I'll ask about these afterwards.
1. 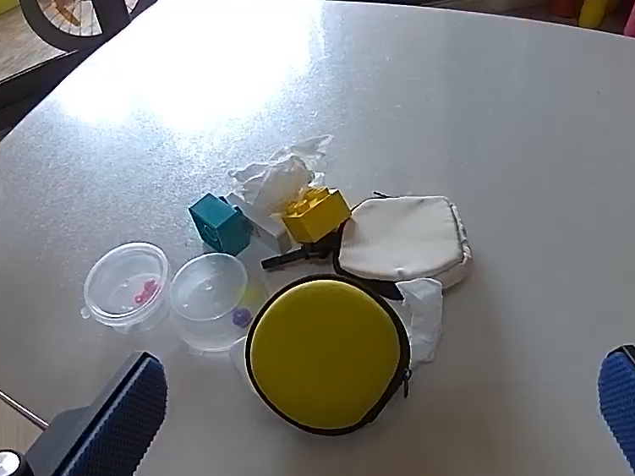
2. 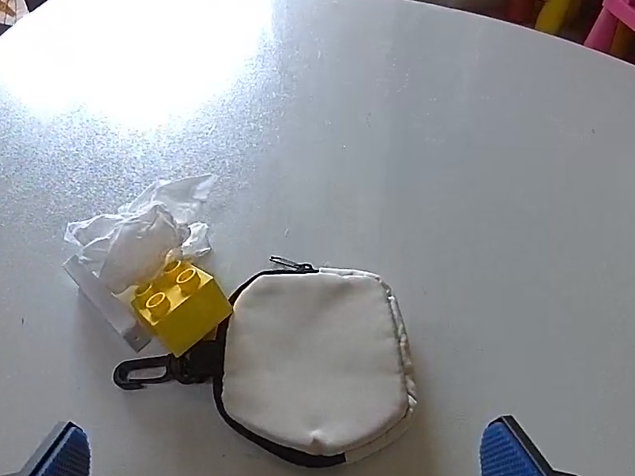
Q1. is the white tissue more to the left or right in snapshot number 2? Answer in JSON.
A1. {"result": "left"}

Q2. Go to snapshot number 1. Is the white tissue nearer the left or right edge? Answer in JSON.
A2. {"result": "right"}

